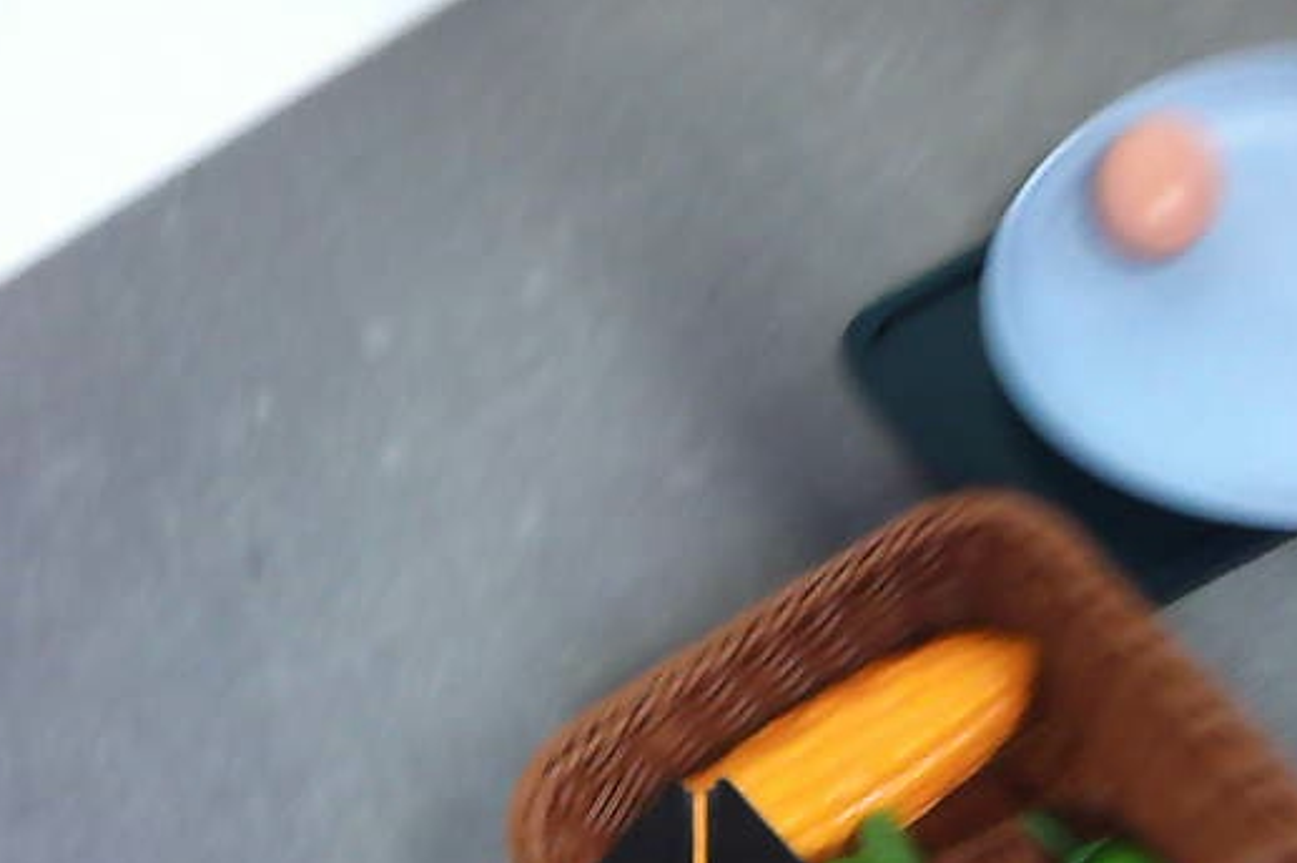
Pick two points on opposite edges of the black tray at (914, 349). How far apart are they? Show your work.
True size ≈ 16.8 cm
Edge pixels: (888, 294), (1196, 586)
Size in the image = sqrt((1196 - 888)^2 + (586 - 294)^2) = 424 px
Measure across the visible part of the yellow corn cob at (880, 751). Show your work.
True size ≈ 4.5 cm
Edge pixels: (842, 683), (918, 816)
Size in the image = sqrt((918 - 842)^2 + (816 - 683)^2) = 153 px
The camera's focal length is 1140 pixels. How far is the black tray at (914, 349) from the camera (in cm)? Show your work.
Depth = focal length * true size / size in the image = 1140 * 16.8 / 424 = 45.2 cm
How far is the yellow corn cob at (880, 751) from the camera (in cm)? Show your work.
Depth = focal length * true size / size in the image = 1140 * 4.5 / 153 = 33.5 cm
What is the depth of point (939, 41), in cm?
53.4
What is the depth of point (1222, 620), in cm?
38.1
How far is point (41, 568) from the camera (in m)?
0.55
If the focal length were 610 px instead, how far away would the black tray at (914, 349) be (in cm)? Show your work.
Depth = focal length * true size / size in the image = 610 * 16.8 / 424 = 24.2 cm
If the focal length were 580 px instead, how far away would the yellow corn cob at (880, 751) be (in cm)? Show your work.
Depth = focal length * true size / size in the image = 580 * 4.5 / 153 = 17.1 cm
